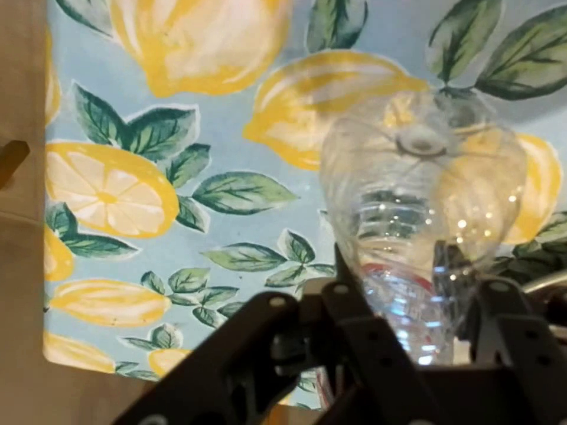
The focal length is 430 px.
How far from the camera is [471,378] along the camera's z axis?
89mm

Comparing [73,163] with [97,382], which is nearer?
[73,163]

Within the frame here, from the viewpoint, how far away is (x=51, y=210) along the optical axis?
276mm

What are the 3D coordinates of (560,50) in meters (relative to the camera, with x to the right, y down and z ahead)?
(0.117, -0.069, 0.175)

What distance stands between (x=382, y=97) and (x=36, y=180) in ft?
4.370

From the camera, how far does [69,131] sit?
22.9 centimetres

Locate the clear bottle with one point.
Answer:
[423, 195]

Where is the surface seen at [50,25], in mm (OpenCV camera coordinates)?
(-97, -78, 191)

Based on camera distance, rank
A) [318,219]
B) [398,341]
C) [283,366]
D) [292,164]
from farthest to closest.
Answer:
[318,219]
[292,164]
[283,366]
[398,341]

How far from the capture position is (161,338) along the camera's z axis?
389mm

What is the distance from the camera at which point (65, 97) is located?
0.214 metres

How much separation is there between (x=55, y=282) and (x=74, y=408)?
38.46 inches

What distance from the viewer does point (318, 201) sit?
252 millimetres

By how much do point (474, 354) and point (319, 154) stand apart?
0.431 ft

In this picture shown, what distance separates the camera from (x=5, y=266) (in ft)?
4.302

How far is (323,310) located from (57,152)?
0.613ft

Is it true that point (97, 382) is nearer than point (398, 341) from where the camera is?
No

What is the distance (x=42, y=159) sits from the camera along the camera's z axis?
4.113 ft
